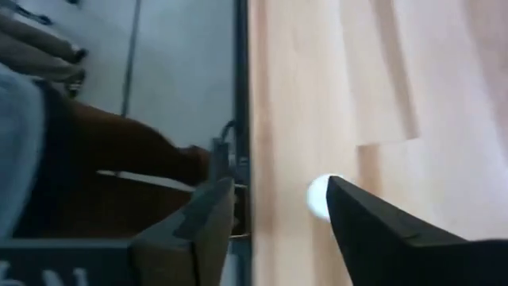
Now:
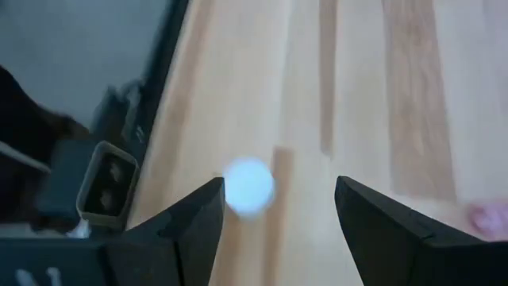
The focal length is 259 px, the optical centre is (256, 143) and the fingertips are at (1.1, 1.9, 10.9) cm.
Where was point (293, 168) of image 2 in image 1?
[379, 162]
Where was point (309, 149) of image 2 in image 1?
[391, 139]
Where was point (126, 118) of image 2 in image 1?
[229, 156]
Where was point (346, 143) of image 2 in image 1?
[432, 119]
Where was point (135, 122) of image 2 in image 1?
[236, 155]
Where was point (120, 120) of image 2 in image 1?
[226, 159]
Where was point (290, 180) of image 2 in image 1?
[380, 174]
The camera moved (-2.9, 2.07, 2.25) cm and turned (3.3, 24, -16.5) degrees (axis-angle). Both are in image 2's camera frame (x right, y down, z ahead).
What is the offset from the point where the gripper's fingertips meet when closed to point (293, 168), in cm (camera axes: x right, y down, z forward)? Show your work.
Same point in image 1: (379, 162)
Lens distortion: small
With the camera's turn undone = (379, 162) rotated by (-3.3, -24, 16.5) degrees = (253, 191)
Disparity in x = 253 - 293 = -40 px
Pixels from centre = 253 - 256 = -3 px
Depth = (focal length * move right - pixels from centre * move ahead) / disparity = (259 * (-2.9) - (-3) * 2.25) / (-40) = (-751.1 - (-6.75)) / (-40) = -744.35 / (-40) = 18.6 cm
Right of the camera = (x - centre x) * depth / focal length = (293 - 256) * 18.6 / 259 = 2.7 cm
Down from the camera = (y - centre y) * depth / focal length = (168 - 143) * 18.6 / 259 = 1.8 cm
From the fingertips = (right, down, depth) - fingertips = (2.7, 1.8, 18.6) - (1.1, 1.9, 10.9) = (1.6, -0.1, 7.7) cm
Between the fingers? no
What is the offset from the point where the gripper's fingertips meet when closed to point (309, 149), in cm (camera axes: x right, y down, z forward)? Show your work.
Same point in image 1: (391, 139)
Lens distortion: small
With the camera's turn undone = (391, 139) rotated by (-3.3, -24, 16.5) degrees = (268, 173)
Disparity in x = 268 - 309 = -41 px
Pixels from centre = 268 - 256 = 12 px
Depth = (focal length * move right - pixels from centre * move ahead) / disparity = (259 * (-2.9) - 12 * 2.25) / (-41) = (-751.1 - 27) / (-41) = -778.1 / (-41) = 19.0 cm
Right of the camera = (x - centre x) * depth / focal length = (309 - 256) * 19.0 / 259 = 3.9 cm
Down from the camera = (y - centre y) * depth / focal length = (149 - 143) * 19.0 / 259 = 0.4 cm
From the fingertips = (right, down, depth) - fingertips = (3.9, 0.4, 19.0) - (1.1, 1.9, 10.9) = (2.8, -1.5, 8.1) cm
Between the fingers? no
